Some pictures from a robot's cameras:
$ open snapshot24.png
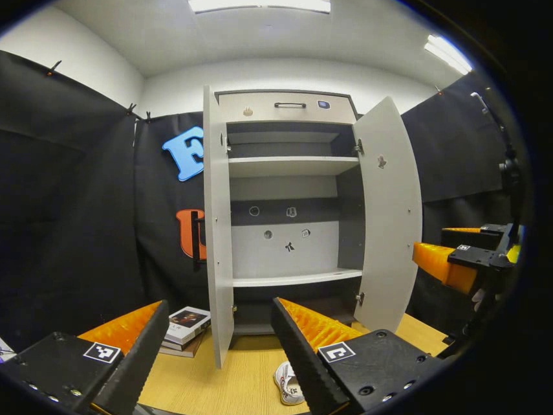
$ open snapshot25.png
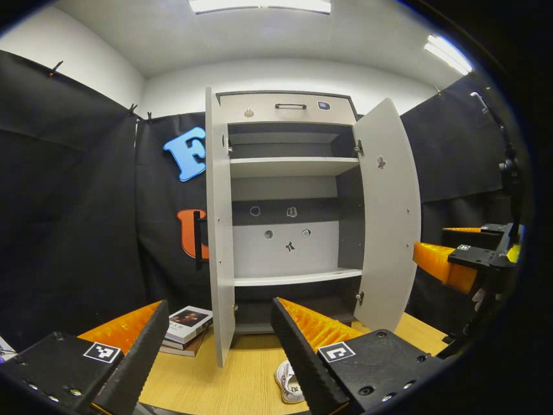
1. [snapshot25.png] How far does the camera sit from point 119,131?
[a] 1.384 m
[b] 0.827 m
b
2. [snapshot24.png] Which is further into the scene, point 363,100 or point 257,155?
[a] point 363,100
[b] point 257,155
a
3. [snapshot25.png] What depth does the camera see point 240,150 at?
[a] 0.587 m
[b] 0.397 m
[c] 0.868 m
c
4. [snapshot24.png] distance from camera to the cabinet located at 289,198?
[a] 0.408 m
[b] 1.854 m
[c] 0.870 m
c
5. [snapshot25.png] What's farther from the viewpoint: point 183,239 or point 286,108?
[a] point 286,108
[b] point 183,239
b
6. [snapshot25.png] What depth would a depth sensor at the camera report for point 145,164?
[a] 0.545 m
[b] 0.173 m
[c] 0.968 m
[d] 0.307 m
c
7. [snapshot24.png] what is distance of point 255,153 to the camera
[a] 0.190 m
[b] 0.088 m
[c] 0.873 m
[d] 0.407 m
c
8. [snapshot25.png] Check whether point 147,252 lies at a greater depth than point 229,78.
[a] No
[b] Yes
a
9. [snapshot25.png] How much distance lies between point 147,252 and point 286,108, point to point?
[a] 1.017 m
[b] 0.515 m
a
